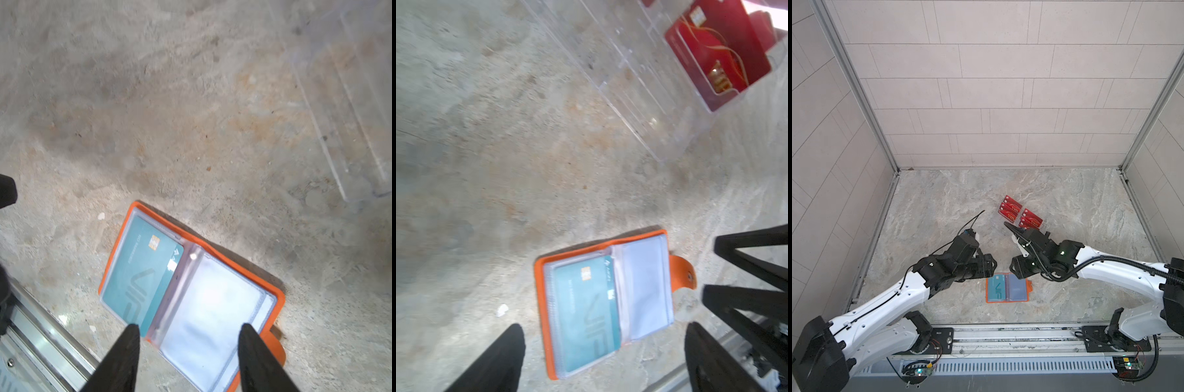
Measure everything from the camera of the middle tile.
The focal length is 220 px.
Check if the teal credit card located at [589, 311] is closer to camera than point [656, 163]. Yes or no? Yes
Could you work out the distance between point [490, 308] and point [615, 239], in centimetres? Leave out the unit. 12.1
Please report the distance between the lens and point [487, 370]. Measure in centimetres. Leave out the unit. 6.7
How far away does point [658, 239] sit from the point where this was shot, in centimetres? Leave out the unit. 23.4
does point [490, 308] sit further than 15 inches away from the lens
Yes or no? No
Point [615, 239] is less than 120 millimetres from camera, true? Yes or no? No
